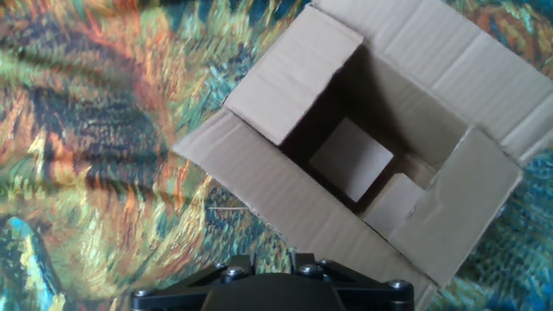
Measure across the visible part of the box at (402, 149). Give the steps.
Actual size: about 20.2 cm
Edges: (267, 51), (493, 215)
Apparent size = sqrt((493 - 267)^2 + (215 - 51)^2) = 279 px
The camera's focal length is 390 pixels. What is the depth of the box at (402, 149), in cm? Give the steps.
Depth = focal length * actual size / apparent size = 390 * 20.2 / 279 = 28.2 cm
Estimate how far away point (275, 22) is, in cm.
45.2
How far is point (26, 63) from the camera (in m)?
0.454
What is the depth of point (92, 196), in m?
0.442
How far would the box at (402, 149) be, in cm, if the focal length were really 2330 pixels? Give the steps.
Depth = focal length * actual size / apparent size = 2330 * 20.2 / 279 = 168.7 cm
